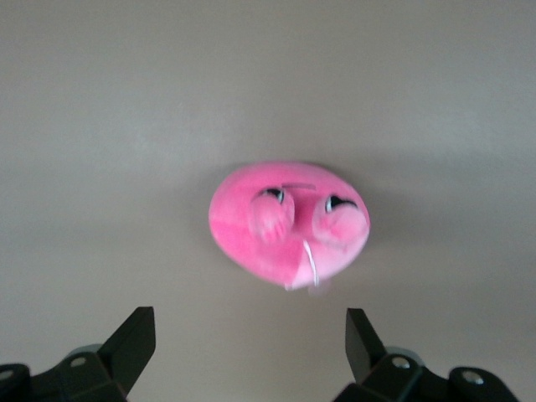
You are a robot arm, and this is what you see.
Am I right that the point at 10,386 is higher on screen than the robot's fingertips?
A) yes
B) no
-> B
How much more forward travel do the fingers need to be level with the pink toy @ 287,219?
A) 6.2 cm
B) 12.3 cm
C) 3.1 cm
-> B
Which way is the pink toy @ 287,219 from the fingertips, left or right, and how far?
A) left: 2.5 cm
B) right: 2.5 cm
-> B
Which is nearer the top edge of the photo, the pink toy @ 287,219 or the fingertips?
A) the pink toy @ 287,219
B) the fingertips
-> A
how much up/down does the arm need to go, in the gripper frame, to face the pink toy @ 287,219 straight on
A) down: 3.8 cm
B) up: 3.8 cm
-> B
